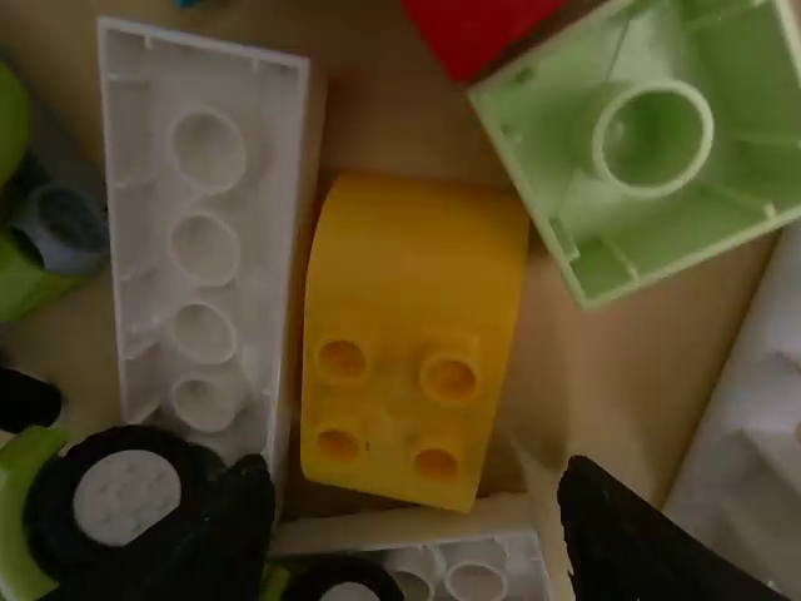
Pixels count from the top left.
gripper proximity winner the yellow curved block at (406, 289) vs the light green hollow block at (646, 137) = The yellow curved block.
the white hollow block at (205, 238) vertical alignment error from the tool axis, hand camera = Up 1.8 in.
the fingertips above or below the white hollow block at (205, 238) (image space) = Below.
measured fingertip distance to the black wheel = 2.0 in.
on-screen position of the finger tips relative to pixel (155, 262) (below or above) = Below.
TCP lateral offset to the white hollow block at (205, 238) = Left 1.4 in.
